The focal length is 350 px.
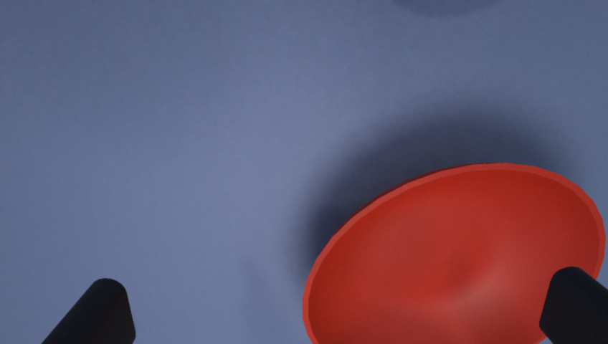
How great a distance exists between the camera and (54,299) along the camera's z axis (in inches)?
8.03

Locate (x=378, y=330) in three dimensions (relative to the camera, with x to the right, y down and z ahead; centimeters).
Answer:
(4.7, 10.0, 22.2)

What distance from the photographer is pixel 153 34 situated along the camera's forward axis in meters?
0.141

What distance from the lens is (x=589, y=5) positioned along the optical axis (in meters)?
0.151

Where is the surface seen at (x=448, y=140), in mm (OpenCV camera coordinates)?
(73, -16, 176)

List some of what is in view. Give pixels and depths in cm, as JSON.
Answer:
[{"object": "bowl", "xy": [452, 259], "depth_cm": 21.1}]

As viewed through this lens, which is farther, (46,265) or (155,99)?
(46,265)

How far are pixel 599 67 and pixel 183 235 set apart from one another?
8.76 inches

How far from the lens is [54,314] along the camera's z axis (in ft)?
0.688

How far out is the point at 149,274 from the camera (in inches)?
7.92

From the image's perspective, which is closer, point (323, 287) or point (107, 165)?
point (107, 165)

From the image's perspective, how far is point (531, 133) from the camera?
17.9cm

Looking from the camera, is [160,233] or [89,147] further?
[160,233]

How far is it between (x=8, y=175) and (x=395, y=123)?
0.605 feet

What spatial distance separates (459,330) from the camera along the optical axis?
0.226m

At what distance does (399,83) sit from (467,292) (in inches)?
5.81

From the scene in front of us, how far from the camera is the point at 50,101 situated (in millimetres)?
150

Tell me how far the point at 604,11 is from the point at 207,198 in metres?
0.200
